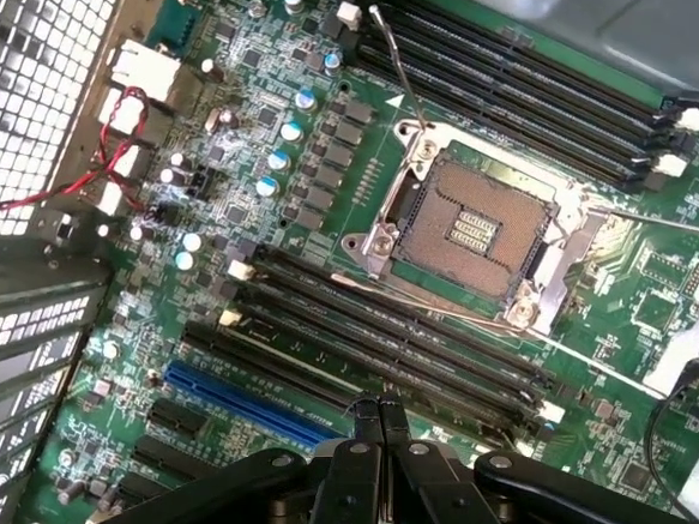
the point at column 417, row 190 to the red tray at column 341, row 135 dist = No red tray visible.
est. distance the point at column 79, row 517 to the point at column 410, row 250 = 21 centimetres.
the CPU socket at column 470, row 232 depth estimate = 21 centimetres.
